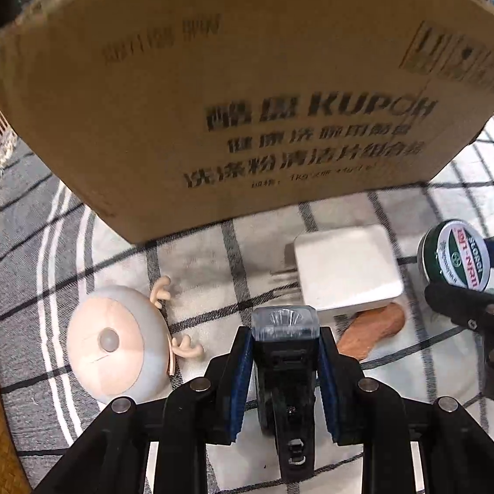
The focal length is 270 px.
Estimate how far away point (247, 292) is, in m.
0.157
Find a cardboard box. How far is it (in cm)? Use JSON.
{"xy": [181, 100], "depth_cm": 6.7}
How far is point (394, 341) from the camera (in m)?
0.155
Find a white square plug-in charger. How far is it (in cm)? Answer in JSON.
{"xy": [348, 267], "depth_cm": 13.7}
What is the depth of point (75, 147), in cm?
6.5
